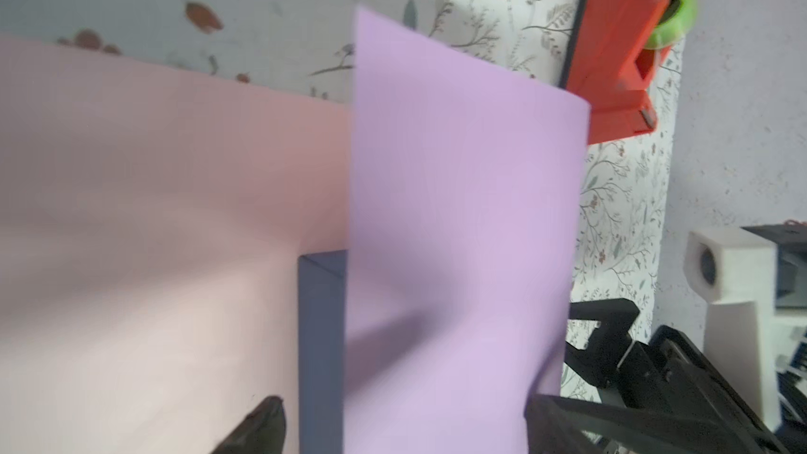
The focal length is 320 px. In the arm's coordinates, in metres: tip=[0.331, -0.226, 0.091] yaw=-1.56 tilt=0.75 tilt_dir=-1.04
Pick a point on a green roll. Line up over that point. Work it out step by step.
Green roll: at (669, 24)
Going straight down, the gripper lands at: (391, 391)
Gap right in the image ≈ 0.274 m
Gap up in the image ≈ 0.182 m
Image right, in the arm's axes = (cos(yaw), sin(yaw)) = (cos(-1.56), sin(-1.56)) = (0.011, -1.000)
Image up, in the arm's axes = (-sin(yaw), cos(yaw)) = (1.000, 0.011)
Move = gap right × image right + gap up × image up = 0.274 × (0.011, -1.000) + 0.182 × (1.000, 0.011) = (0.185, -0.272) m
Goal = tip + move = (0.331, -0.226) + (0.185, -0.272) = (0.516, -0.498) m
Length of the move = √(0.185² + (-0.272)²) = 0.329 m
Lined up to begin with (within 0.02 m)? 0.329 ≥ 0.02, so no
